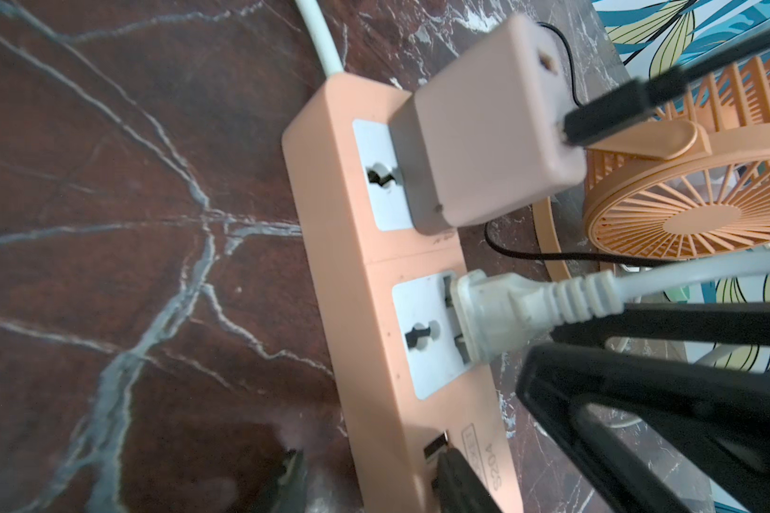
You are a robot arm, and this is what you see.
To line up with the power strip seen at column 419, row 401, the gripper must shift right.
Along where the gripper points, the separation between its tips and the power strip is 8 millimeters.
In the wrist camera image, pointing straight at the power strip requires the gripper to move up.
